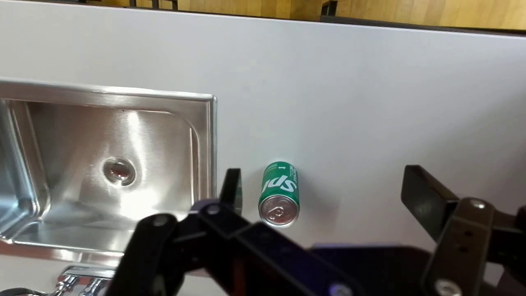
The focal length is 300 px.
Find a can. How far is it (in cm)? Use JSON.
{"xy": [280, 193], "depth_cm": 42.2}
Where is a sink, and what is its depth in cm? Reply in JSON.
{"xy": [164, 135], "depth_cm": 53.6}
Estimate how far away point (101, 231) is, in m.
0.63
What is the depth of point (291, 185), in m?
0.45
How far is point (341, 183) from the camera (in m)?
0.50
